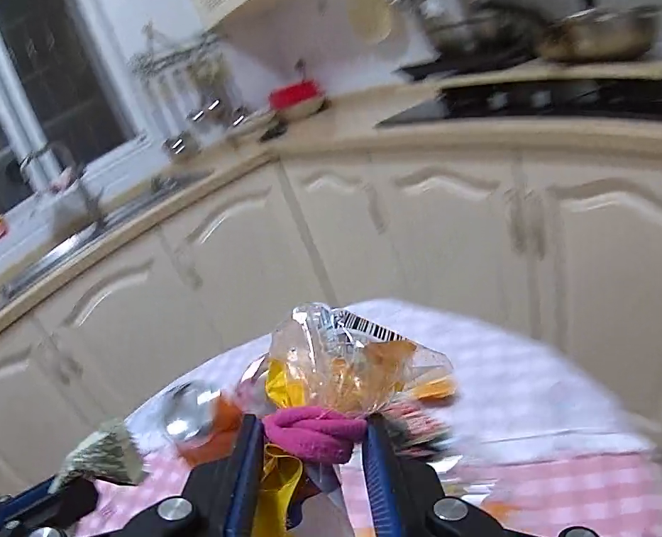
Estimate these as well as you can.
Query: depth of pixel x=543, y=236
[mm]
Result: Looks like 786 mm.
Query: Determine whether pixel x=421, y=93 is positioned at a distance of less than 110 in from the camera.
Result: yep
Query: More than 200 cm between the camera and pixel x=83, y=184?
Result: nope
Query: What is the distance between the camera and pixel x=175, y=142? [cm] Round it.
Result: The depth is 168 cm.
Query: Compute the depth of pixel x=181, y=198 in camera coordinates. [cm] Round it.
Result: About 119 cm from the camera.
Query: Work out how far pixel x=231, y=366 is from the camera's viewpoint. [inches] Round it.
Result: 20 in, roughly.
